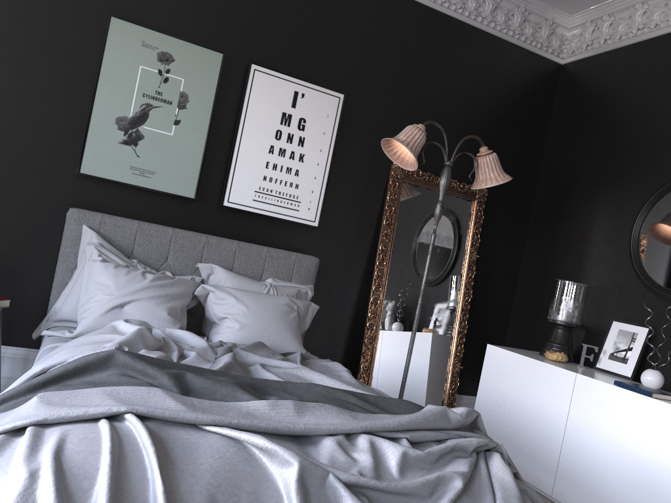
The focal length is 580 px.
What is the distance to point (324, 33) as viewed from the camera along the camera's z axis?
4.47 metres

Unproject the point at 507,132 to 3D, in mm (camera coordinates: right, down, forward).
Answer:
(1557, -1181, 5258)

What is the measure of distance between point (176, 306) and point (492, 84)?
3.40 metres

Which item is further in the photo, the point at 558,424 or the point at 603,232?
the point at 603,232

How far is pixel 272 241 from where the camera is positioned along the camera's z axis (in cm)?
445

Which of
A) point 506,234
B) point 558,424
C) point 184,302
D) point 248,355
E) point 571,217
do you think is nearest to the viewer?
point 248,355

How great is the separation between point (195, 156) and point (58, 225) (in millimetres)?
1018

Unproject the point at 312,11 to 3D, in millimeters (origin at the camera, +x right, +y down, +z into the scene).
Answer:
(-172, -1919, 4427)

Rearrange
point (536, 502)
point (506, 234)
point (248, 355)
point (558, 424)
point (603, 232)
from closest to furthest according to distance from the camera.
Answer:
1. point (536, 502)
2. point (248, 355)
3. point (558, 424)
4. point (603, 232)
5. point (506, 234)

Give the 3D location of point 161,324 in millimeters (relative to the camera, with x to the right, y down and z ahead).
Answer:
(-1012, 358, 3381)

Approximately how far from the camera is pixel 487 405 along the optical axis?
4564 millimetres

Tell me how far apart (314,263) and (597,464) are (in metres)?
2.33

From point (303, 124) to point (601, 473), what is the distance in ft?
10.2

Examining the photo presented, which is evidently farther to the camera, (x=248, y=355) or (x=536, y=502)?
(x=248, y=355)

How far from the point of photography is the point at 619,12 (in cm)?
486

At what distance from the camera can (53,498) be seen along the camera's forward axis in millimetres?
1448

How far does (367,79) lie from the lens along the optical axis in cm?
466

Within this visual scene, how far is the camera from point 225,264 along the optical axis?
4146 mm

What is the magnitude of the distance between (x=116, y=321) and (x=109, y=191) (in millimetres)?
1387

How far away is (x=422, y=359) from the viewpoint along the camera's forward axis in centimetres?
490

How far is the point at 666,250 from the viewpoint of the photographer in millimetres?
4121

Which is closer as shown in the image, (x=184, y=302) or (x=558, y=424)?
(x=184, y=302)

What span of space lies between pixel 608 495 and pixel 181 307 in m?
2.82
